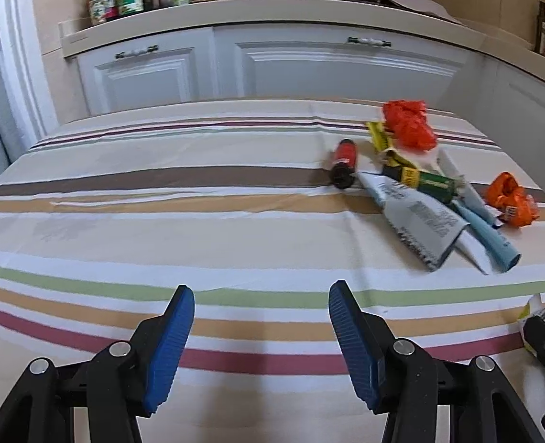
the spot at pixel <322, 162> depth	28 cm
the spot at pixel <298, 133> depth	34 cm
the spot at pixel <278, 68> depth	68 cm
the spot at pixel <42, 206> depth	24 cm
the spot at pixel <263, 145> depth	31 cm
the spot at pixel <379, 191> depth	21 cm
